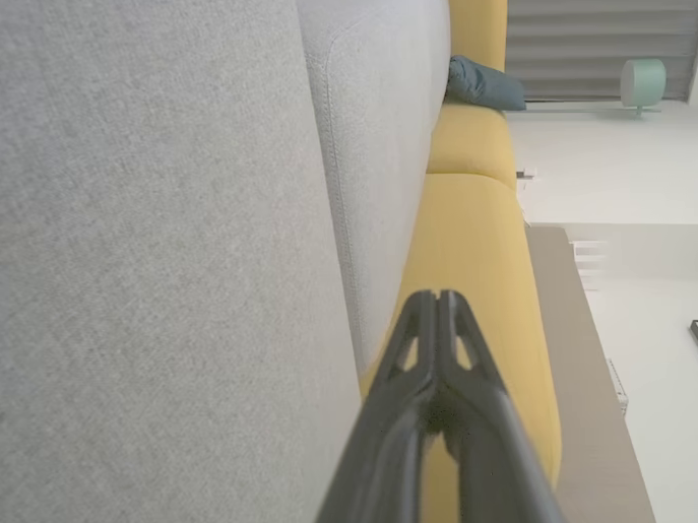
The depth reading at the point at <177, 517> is 22 cm.
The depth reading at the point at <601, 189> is 222 cm.
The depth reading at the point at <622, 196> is 214 cm.
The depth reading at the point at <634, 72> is 309 cm.
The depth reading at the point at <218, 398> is 25 cm.
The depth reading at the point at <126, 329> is 19 cm.
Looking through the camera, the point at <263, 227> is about 30 cm away.
